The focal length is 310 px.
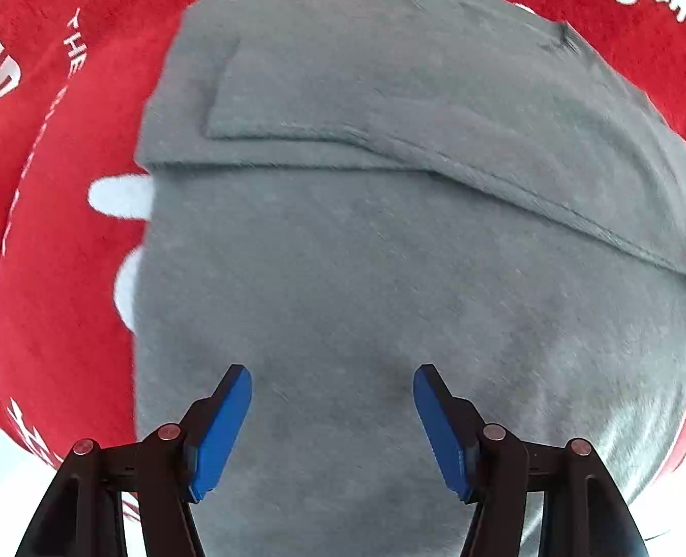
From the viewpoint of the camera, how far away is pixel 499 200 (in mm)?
134

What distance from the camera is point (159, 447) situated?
64 millimetres

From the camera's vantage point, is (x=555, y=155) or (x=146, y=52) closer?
(x=555, y=155)

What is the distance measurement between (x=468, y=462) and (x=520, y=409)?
7.6cm

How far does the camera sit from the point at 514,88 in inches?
5.45

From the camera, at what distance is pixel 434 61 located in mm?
137

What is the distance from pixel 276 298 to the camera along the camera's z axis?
0.131 meters

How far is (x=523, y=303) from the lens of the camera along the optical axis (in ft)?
0.424

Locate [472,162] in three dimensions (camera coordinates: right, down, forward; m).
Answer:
(0.059, -0.053, 0.129)

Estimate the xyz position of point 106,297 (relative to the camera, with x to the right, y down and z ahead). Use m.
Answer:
(-0.136, 0.010, 0.146)

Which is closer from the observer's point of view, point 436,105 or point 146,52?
point 436,105

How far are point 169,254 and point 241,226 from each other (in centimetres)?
4.0

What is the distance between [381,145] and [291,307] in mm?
80

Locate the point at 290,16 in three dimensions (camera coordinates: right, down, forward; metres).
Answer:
(-0.030, -0.161, 0.142)

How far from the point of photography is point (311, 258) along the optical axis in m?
0.132

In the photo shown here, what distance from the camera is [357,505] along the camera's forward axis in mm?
121

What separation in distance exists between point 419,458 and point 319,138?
0.150 metres

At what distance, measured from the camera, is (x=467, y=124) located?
0.437ft

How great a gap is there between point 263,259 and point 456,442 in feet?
0.335

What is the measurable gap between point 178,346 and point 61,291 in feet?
0.369

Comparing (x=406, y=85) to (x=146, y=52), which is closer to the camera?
(x=406, y=85)
